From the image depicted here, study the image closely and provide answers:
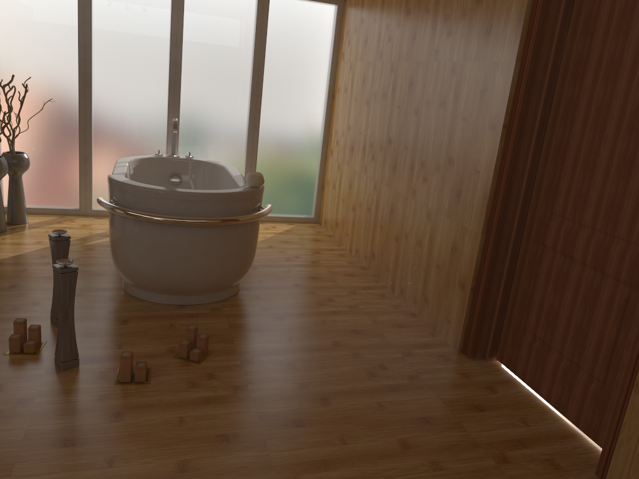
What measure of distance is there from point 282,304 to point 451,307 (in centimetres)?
99

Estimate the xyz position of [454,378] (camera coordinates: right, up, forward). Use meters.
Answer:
(0.65, -0.67, 2.68)

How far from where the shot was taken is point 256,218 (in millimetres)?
3022

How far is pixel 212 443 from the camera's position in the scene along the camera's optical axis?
2.02 m

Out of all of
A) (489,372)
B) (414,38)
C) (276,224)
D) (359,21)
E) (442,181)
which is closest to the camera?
(489,372)

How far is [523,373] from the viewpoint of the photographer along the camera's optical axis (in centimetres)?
268

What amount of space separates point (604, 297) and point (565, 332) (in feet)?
0.90

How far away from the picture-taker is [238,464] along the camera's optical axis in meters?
1.92

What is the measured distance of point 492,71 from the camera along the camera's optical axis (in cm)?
272

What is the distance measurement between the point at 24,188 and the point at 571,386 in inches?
167

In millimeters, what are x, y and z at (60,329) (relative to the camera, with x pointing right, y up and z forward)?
(-1095, -382, 2342)

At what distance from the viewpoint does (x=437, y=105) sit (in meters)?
3.22

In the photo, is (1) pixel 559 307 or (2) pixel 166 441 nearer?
(2) pixel 166 441

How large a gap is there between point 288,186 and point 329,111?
30.6 inches

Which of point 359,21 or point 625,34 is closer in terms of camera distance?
point 625,34

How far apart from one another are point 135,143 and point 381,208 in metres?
2.20

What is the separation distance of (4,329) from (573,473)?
101 inches

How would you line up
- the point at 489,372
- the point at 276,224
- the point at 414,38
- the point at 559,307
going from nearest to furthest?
1. the point at 559,307
2. the point at 489,372
3. the point at 414,38
4. the point at 276,224

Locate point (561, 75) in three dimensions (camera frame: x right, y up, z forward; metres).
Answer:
(1.09, 0.73, 2.48)

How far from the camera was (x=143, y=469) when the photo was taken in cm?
185

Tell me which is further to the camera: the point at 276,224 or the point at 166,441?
the point at 276,224

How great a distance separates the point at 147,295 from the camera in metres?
3.14

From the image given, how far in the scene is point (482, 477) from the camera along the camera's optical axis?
200 centimetres
